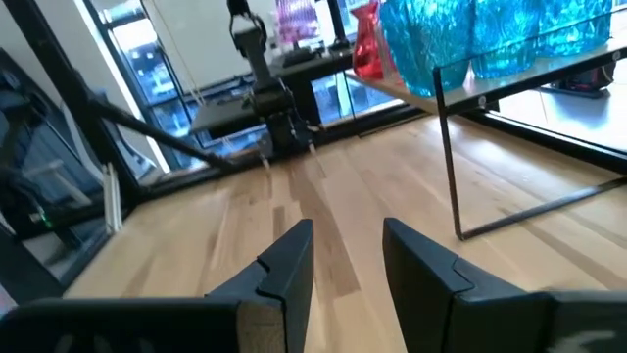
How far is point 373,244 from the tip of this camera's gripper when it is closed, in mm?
272

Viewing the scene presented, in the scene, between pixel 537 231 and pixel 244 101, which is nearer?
pixel 537 231

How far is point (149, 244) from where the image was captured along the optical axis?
0.530m

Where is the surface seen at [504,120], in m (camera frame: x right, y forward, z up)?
(0.313, 0.537, 0.097)

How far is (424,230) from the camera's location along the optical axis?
0.366 m

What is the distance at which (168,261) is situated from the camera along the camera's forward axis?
46.4 cm

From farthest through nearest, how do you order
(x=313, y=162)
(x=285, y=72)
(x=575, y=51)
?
(x=285, y=72) > (x=313, y=162) > (x=575, y=51)

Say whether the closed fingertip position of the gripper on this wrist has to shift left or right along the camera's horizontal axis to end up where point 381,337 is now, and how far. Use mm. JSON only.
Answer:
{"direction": "right", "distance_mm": 40}

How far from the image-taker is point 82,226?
712 millimetres

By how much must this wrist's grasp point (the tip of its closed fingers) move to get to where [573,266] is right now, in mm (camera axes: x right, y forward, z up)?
(206, 160, -58)

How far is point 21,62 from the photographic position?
9.601ft

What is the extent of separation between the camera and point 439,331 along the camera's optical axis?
6.7 cm

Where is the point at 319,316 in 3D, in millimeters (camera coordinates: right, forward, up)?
(0, 299, -131)

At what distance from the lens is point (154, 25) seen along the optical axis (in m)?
2.935

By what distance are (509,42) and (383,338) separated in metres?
0.284

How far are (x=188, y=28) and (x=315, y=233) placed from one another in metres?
3.141

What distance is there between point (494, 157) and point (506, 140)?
0.202 feet

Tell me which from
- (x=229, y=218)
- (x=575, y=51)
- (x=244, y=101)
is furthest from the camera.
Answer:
(x=244, y=101)

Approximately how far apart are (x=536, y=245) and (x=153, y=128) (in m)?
0.688

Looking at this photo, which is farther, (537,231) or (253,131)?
(253,131)

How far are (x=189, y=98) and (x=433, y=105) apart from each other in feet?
11.007

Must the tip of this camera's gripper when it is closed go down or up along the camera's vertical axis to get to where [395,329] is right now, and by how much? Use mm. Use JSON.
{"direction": "down", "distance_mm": 108}

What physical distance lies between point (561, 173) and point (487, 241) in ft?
0.529

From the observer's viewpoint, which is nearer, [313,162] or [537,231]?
[537,231]

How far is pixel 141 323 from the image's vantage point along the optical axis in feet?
0.114

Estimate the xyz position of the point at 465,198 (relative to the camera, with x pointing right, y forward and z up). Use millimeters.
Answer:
(184, 400, -27)

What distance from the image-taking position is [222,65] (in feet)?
10.091
